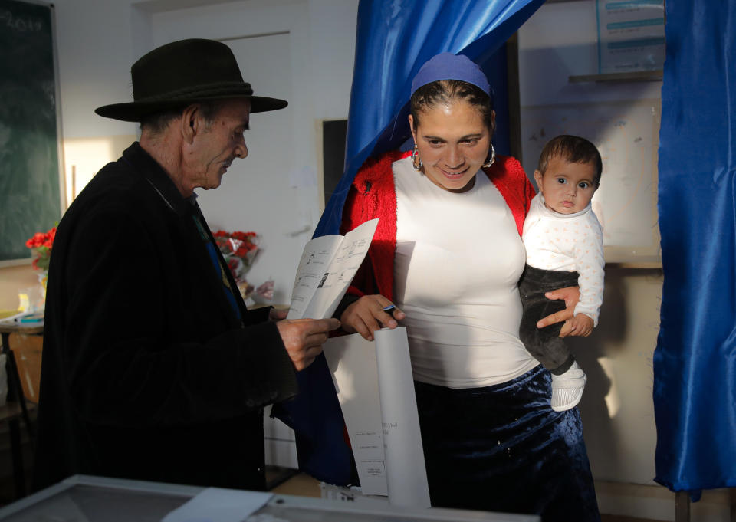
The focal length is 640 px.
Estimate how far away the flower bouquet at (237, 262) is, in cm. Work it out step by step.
Edges: (217, 230), (249, 297)
True span: about 36.7 cm
Span in the image = sqrt((249 - 217)^2 + (297 - 230)^2) = 74 px
Distance from the camera = focal length * true span / span in the image = 640 * 36.7 / 74 = 317.4 cm
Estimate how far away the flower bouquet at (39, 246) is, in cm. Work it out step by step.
Edges: (53, 227), (43, 271)
True span: about 23.6 cm
Span in the image = sqrt((53 - 43)^2 + (271 - 227)^2) = 45 px
Distance from the camera = focal length * true span / span in the image = 640 * 23.6 / 45 = 335.6 cm
